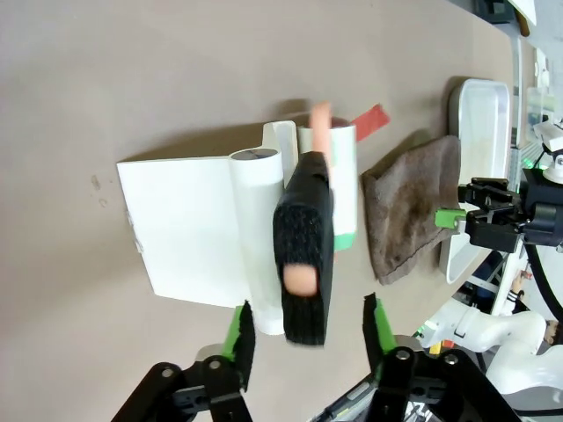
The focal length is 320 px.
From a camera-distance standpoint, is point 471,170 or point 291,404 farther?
point 471,170

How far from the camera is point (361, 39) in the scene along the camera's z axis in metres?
0.270

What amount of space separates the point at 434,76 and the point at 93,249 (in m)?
0.430

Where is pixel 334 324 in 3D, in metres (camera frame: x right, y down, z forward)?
(0.059, 0.121, 0.384)

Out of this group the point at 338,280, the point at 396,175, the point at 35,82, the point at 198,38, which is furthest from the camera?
the point at 338,280

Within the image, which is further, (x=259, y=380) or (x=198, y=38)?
(x=259, y=380)

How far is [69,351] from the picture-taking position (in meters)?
0.189

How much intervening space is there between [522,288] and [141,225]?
2622mm

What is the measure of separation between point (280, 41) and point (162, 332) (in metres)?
0.253

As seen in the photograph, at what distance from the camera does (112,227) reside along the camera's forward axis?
191 millimetres

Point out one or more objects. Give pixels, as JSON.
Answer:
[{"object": "handle", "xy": [321, 127]}]

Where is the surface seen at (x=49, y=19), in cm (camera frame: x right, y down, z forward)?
(-14.2, -12.4, 11.9)

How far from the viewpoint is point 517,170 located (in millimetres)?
1382

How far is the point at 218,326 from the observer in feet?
0.894

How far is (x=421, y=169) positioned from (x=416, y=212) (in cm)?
5.5

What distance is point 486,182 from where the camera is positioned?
33.0 centimetres

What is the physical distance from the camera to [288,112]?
0.816ft

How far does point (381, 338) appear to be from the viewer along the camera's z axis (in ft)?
0.361
